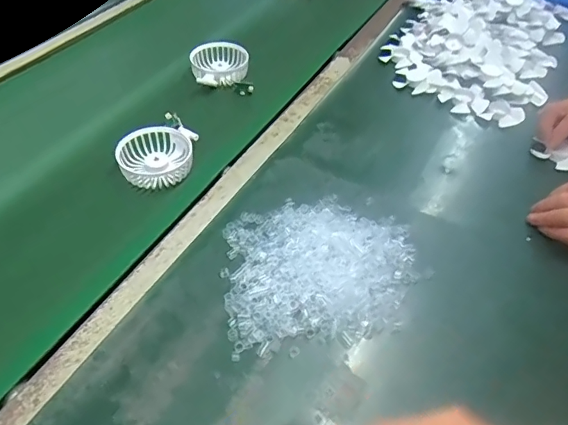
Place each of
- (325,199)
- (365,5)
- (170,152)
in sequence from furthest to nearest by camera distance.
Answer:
(365,5) → (170,152) → (325,199)

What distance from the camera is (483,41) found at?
0.753 metres

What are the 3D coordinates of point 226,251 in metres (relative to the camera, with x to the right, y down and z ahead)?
(-0.059, 0.041, 0.485)

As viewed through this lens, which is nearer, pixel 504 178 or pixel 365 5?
pixel 504 178

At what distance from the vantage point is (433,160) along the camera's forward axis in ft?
2.020

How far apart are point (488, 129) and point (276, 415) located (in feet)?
1.658

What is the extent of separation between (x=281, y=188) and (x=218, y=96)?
0.727 feet

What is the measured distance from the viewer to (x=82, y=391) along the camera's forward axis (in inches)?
15.04

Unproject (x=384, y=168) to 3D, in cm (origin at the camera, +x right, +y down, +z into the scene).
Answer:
(13.0, -5.6, 60.0)

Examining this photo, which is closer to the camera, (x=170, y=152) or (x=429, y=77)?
(x=170, y=152)

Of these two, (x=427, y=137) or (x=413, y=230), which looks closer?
(x=413, y=230)

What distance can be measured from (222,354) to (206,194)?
0.670ft

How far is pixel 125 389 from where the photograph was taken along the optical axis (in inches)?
15.19

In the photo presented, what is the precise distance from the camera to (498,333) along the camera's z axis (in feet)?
1.475

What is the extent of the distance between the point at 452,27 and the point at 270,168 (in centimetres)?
44.8

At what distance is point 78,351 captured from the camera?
1.339 ft

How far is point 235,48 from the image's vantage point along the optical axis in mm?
722

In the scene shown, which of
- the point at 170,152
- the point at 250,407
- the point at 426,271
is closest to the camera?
the point at 250,407

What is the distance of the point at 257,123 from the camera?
655mm

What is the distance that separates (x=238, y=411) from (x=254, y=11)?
0.778 meters

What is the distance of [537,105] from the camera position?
27.61 inches

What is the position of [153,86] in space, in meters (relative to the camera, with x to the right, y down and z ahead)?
(-0.199, -0.194, 0.715)

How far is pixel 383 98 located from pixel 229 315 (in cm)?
42.2
